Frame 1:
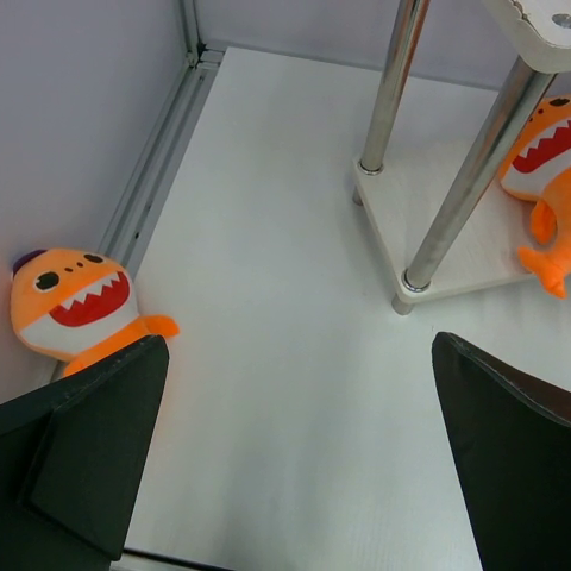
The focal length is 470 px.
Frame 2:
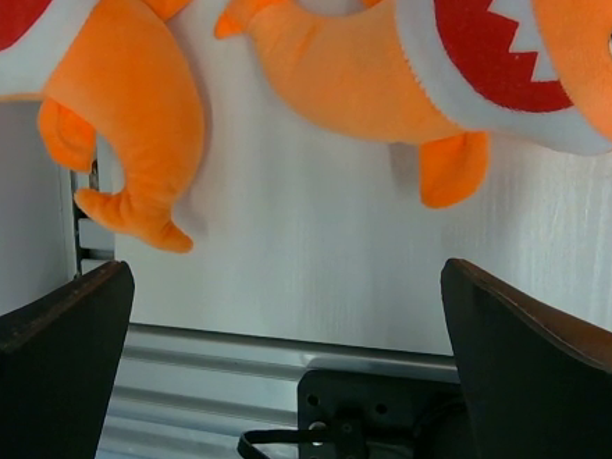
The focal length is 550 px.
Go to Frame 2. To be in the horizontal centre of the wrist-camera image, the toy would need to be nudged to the right.
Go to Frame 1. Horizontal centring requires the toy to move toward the right.
